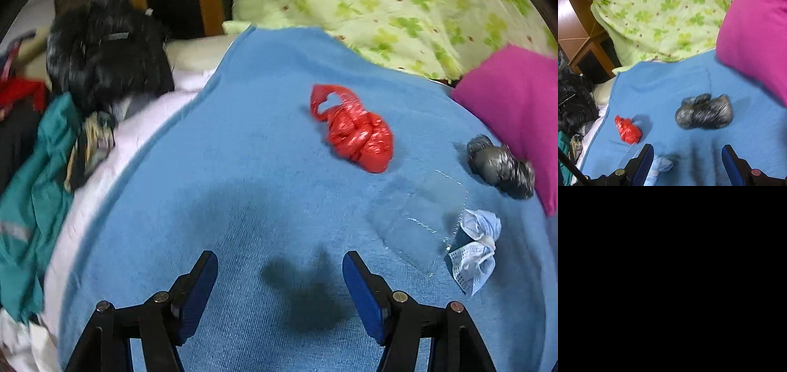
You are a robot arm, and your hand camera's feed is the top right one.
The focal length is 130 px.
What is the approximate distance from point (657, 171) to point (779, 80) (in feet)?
0.929

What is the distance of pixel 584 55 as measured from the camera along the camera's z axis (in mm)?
881

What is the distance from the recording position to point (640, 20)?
0.824m

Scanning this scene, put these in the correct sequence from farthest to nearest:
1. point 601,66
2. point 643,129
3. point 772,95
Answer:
point 601,66 > point 643,129 > point 772,95

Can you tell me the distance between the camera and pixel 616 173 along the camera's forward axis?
70 mm

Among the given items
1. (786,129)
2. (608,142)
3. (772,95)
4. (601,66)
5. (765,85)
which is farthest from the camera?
(601,66)

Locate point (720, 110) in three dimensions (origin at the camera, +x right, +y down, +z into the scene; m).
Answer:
(0.082, 0.029, 0.214)

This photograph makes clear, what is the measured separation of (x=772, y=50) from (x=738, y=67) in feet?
0.418

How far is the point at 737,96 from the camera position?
0.905 ft

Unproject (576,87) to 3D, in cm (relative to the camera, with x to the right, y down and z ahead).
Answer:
(-69.0, -6.4, 76.9)

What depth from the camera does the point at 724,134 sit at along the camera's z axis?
0.218 meters

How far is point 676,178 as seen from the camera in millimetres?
197

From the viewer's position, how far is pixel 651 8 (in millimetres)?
776

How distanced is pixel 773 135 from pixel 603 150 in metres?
0.486

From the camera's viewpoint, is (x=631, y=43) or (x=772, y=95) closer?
(x=772, y=95)

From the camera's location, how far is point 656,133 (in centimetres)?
32.4

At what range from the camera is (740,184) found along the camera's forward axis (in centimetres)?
5.9

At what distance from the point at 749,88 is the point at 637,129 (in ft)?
1.012

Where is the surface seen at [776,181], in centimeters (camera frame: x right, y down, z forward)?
(6.7, 5.5, 5.1)

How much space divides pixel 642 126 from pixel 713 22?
683mm

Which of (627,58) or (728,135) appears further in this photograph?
(627,58)

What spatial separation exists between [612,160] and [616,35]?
93.8 centimetres

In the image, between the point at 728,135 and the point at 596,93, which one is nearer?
the point at 728,135
